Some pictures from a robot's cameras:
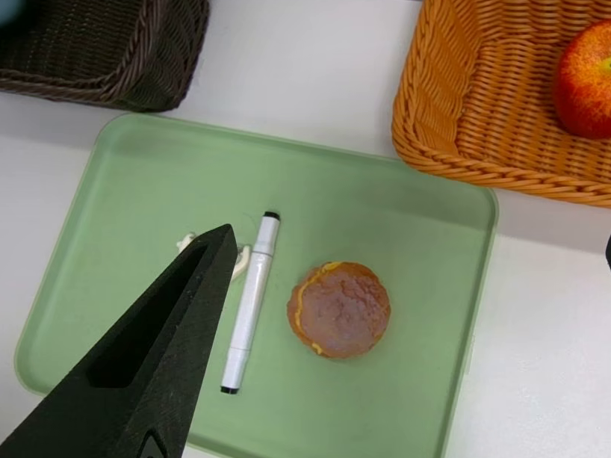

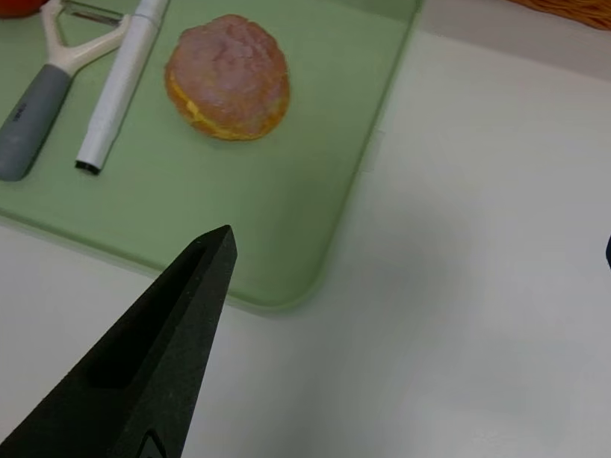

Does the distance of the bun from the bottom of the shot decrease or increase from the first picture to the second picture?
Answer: increase
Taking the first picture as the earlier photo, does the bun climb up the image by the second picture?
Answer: yes
